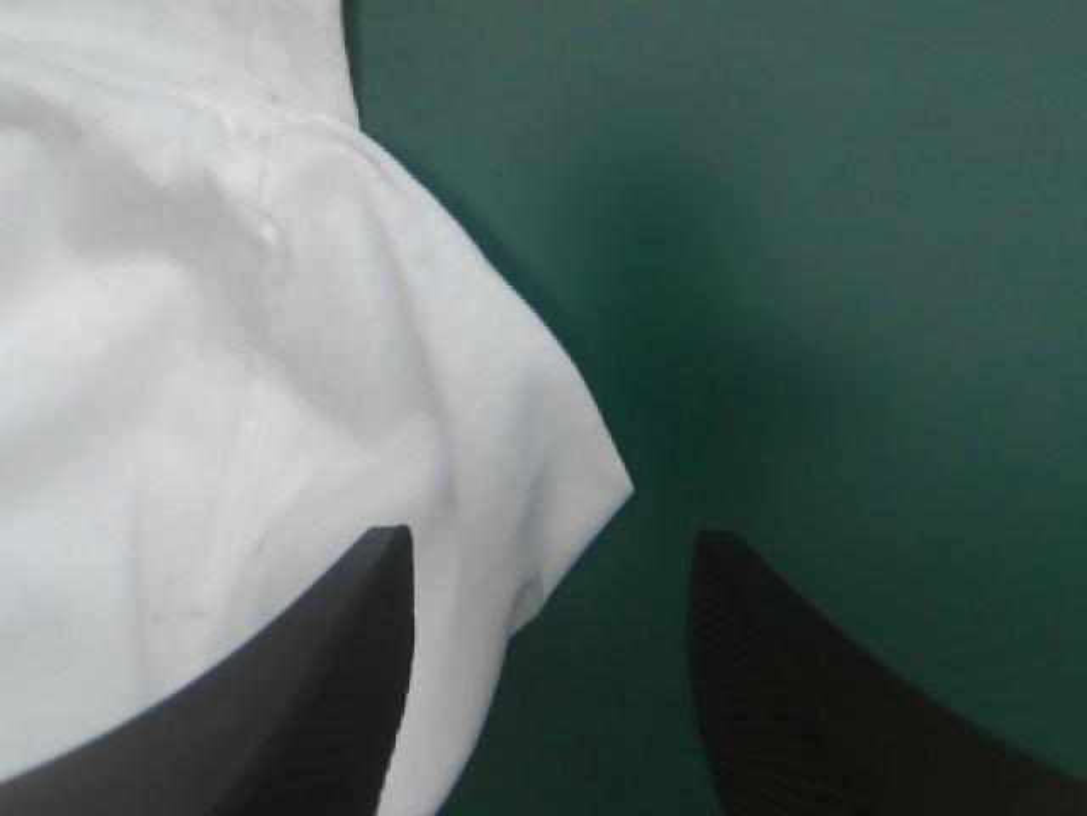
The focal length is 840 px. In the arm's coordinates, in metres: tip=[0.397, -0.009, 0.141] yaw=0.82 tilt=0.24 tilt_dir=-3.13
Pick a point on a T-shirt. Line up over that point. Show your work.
T-shirt: pixel (206, 340)
Where the gripper would land: (593, 467)
Gap right in the picture ≈ -0.088 m
Gap up in the picture ≈ 0.024 m
Picture right, in the arm's axes = (cos(yaw), sin(yaw)) = (cos(0.82), sin(0.82)) = (0.682, 0.731)
Picture up, in the arm's axes = (-sin(yaw), cos(yaw)) = (-0.731, 0.682)
Move = gap right × picture right + gap up × picture up = -0.088 × (0.682, 0.731) + 0.024 × (-0.731, 0.682) = (-0.078, -0.048) m
Goal = tip + move = (0.397, -0.009) + (-0.078, -0.048) = (0.319, -0.057) m
Distance to move = √((-0.078)² + (-0.048)²) = 0.092 m
Lined up before moving (within 0.02 m)? 0.092 ≥ 0.02, so no
